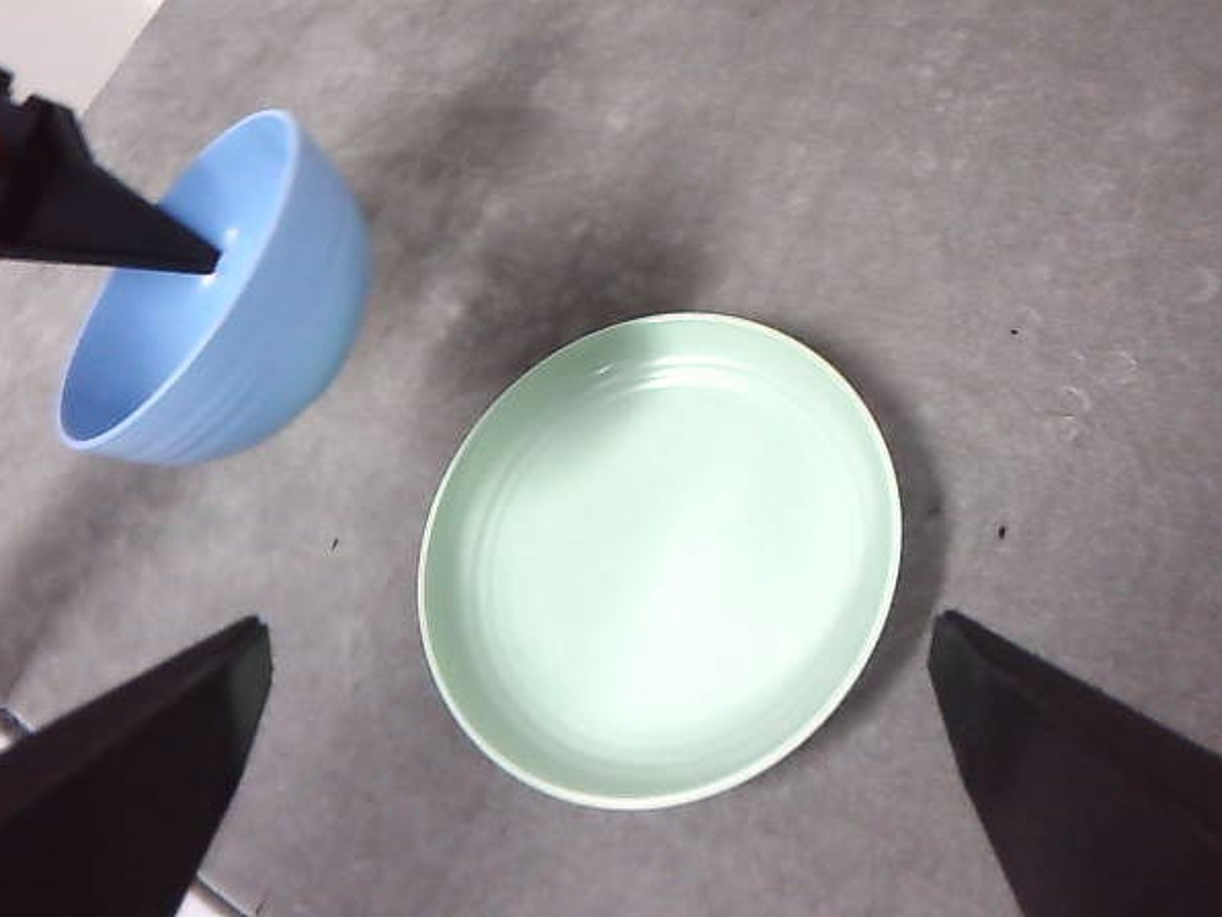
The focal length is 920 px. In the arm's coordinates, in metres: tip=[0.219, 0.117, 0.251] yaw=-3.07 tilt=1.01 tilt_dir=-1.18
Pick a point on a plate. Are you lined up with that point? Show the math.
Plate: pixel (659, 559)
Where the gripper would land if lowered straight down: (915, 864)
Error right in the picture ≈ -0.078 m
Error up in the picture ≈ 0.113 m
Picture right, in the arm's axes = (cos(yaw), sin(yaw)) = (cos(-3.07), sin(-3.07)) = (-0.997, -0.072)
Picture up, in the arm's axes = (-sin(yaw), cos(yaw)) = (0.072, -0.997)
Move = error right * picture right + error up * picture up = -0.078 * (-0.997, -0.072) + 0.113 * (0.072, -0.997) = (0.086, -0.107) m
New position = tip + move = (0.219, 0.117) + (0.086, -0.107) = (0.305, 0.010) m
Length of the move = sqrt(0.086^2 + (-0.107)^2) = 0.137 m
Lined up (within 0.02 m)? 0.137 >= 0.02, so no
